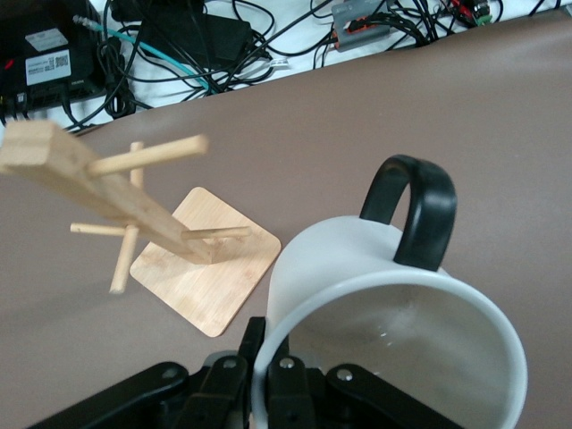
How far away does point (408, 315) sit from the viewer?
0.180 metres

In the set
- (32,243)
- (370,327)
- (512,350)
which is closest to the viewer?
(512,350)

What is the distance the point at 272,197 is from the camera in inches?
20.50

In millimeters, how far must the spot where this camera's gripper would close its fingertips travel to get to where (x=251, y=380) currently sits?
41

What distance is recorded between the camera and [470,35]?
586mm

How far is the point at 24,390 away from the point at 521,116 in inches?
32.30

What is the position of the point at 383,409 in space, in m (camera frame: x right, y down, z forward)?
(0.026, 0.053, 0.094)

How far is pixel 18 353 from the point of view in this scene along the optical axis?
472 millimetres

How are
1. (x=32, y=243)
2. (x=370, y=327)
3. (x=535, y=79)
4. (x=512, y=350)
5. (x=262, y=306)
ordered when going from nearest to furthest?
1. (x=512, y=350)
2. (x=370, y=327)
3. (x=262, y=306)
4. (x=32, y=243)
5. (x=535, y=79)

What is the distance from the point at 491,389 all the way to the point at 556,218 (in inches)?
18.98

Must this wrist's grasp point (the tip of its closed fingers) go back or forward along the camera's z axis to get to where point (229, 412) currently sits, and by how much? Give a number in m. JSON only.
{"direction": "back", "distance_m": 0.074}

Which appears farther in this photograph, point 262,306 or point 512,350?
point 262,306

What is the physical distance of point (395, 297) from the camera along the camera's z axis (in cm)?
18.6

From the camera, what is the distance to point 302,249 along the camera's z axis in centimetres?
14.7

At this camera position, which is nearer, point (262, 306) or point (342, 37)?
point (262, 306)

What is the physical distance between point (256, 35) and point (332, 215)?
0.356m

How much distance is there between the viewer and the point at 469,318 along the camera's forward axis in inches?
5.36

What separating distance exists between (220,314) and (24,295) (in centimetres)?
29.0

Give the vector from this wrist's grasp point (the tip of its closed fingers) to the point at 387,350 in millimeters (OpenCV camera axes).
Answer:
(63, 8, 19)

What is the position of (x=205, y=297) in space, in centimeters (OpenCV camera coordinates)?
(-11.5, 10.8, 47.5)

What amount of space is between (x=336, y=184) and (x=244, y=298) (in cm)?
21.4

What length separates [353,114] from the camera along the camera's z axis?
1.819ft

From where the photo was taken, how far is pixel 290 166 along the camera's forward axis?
53.4cm

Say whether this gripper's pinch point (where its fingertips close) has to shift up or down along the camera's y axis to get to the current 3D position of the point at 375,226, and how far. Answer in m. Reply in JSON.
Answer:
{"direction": "up", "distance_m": 0.059}

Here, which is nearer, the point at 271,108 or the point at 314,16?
the point at 271,108

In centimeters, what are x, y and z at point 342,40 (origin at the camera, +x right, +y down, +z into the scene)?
(9.1, -30.1, 58.3)

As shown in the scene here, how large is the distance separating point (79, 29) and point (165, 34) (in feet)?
0.475
